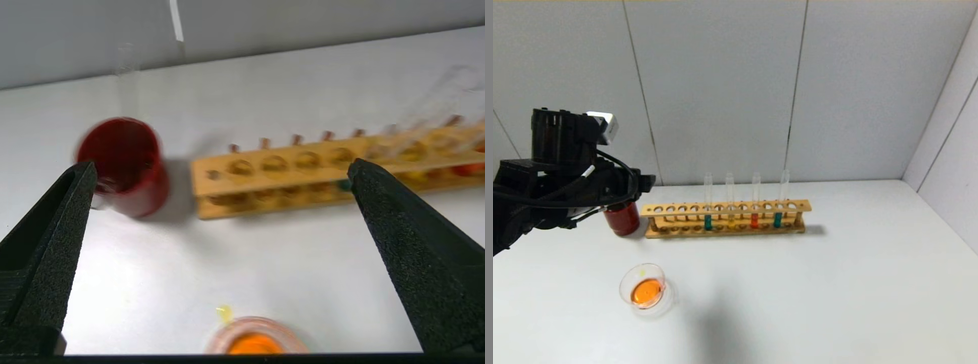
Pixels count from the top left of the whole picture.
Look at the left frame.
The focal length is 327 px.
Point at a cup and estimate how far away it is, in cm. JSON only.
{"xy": [120, 161], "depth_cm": 36.0}
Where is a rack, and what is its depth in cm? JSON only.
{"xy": [308, 167], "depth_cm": 28.5}
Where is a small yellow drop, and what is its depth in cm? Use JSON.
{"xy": [223, 314], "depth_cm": 32.3}
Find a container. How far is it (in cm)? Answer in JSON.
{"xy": [255, 347], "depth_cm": 30.2}
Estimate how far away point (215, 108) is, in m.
0.414
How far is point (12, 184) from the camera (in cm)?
40.3
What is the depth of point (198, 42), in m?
0.420
